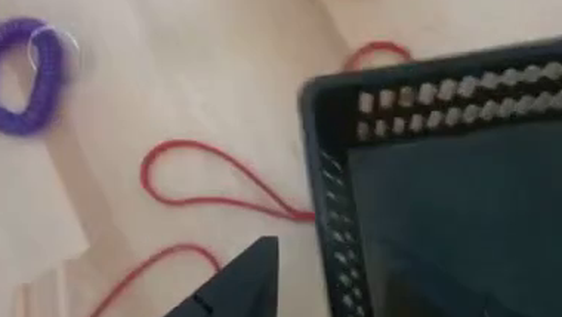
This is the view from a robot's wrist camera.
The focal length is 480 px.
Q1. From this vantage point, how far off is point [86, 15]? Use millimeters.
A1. Estimated at 226 millimeters.

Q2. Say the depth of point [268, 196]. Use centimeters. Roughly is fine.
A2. About 20 centimeters.

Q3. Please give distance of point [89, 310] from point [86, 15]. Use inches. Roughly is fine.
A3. Around 5 inches.

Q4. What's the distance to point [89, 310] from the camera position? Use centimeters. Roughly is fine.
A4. It's 20 centimeters away.

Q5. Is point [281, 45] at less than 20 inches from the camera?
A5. Yep

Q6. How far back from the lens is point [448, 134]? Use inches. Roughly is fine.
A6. That's 8 inches.

